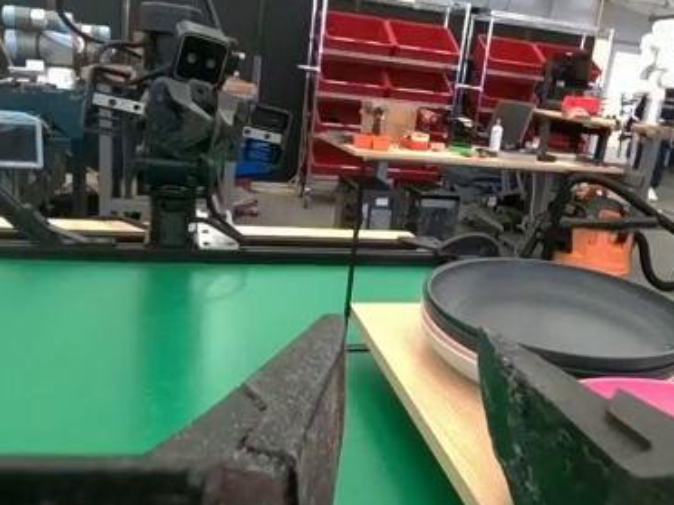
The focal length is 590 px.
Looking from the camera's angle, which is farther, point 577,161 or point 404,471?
point 577,161

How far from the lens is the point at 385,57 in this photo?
362.7cm

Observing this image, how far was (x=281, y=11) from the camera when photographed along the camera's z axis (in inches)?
142.97

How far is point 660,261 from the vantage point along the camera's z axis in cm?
347.2

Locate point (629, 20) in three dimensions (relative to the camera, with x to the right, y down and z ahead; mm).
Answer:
(2563, -2031, 4989)

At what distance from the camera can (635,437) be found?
0.204 ft

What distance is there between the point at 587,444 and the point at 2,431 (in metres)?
0.41

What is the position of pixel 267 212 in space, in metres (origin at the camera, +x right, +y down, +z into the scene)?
(-0.420, -0.243, 3.552)

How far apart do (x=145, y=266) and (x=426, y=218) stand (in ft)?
8.20

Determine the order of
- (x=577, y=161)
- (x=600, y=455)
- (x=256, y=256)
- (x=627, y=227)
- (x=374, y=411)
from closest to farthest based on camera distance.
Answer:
(x=600, y=455) → (x=374, y=411) → (x=256, y=256) → (x=627, y=227) → (x=577, y=161)

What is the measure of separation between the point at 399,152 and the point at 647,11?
11.376ft

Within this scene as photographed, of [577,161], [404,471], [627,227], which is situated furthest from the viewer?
[577,161]

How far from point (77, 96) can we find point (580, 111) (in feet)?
9.53

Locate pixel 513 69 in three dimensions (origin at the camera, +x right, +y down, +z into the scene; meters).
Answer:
(1.247, -1.292, 4.063)

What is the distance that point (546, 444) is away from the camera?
0.247ft

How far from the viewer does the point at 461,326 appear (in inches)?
15.63

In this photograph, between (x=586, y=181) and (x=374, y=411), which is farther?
(x=586, y=181)

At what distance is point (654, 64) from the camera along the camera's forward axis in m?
3.10

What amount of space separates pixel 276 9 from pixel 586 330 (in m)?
3.60

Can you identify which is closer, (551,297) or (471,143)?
(551,297)

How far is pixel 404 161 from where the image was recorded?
119.78 inches

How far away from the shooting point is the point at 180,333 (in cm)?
53.1

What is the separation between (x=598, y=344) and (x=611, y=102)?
361.4 cm
